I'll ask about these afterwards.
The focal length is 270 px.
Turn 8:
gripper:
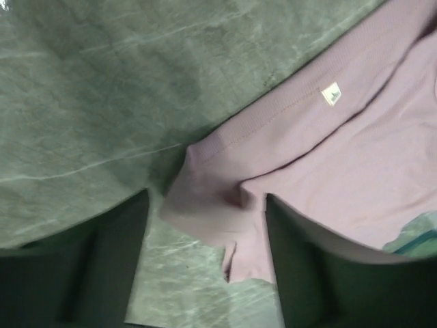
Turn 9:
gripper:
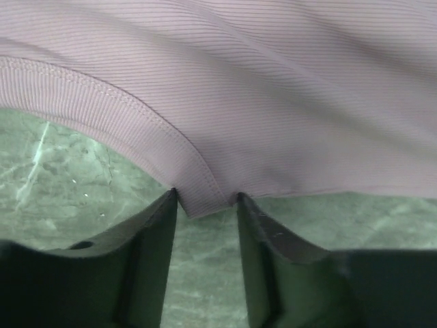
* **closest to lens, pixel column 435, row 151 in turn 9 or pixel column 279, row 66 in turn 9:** pixel column 279, row 66 in turn 9
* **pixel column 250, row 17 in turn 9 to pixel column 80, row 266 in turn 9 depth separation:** 67 mm
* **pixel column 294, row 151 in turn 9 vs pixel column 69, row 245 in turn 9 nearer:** pixel column 294, row 151 in turn 9
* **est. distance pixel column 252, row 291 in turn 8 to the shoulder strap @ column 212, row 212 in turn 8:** 269 mm
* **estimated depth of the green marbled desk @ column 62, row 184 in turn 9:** 154 mm
